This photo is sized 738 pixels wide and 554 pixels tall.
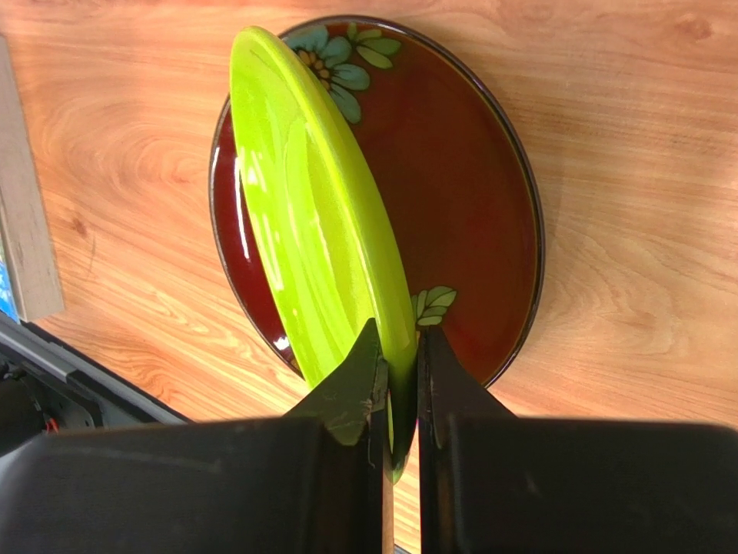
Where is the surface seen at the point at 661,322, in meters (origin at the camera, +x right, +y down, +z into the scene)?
(0.098, 0.015, 0.157)

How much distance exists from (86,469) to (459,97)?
0.155 metres

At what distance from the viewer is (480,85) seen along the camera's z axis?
0.525 ft

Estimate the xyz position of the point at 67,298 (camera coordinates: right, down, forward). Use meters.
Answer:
(-0.235, 0.017, 0.407)

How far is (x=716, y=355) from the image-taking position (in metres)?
0.151

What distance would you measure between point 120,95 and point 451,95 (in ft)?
0.689

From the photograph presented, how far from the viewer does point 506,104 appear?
0.542ft

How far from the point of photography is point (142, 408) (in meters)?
0.396

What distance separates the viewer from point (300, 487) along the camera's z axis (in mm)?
35

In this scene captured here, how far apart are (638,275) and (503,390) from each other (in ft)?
0.239

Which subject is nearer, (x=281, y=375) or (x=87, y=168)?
(x=281, y=375)

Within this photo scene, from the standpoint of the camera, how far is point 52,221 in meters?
0.378

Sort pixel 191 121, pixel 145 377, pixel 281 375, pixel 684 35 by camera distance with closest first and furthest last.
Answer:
pixel 684 35 → pixel 191 121 → pixel 281 375 → pixel 145 377

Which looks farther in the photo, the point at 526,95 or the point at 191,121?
the point at 191,121

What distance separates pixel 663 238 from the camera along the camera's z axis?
14.9 centimetres

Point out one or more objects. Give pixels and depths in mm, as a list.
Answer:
- tabletop (675, 174): 142 mm
- dark red floral plate (467, 208): 173 mm
- lime green plate (317, 208): 174 mm

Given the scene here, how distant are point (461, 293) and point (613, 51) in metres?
0.093

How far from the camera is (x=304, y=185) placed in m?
0.177
